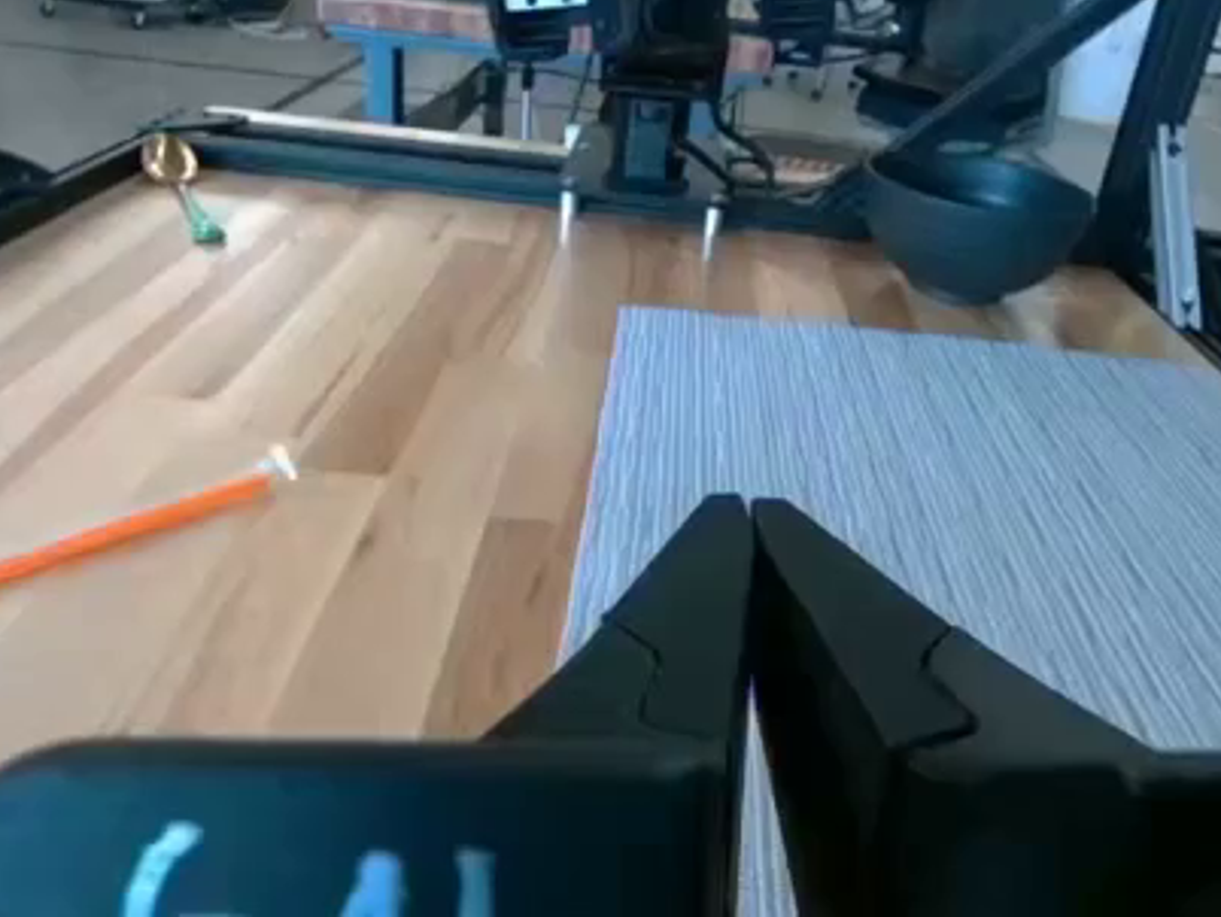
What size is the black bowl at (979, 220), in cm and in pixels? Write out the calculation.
True span ≈ 13.1 cm
Opposite edges: (873, 230), (1082, 230)
Span in pixels = 1082 − 873 = 209 px
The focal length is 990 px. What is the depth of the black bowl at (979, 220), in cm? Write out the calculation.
Depth = focal length × true span / span in pixels = 990 × 13.1 / 209 = 62.1 cm
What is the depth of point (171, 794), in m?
0.035
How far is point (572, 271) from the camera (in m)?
0.627
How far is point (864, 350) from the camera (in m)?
0.567
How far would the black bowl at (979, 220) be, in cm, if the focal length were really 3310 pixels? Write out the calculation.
Depth = focal length × true span / span in pixels = 3310 × 13.1 / 209 = 207.5 cm
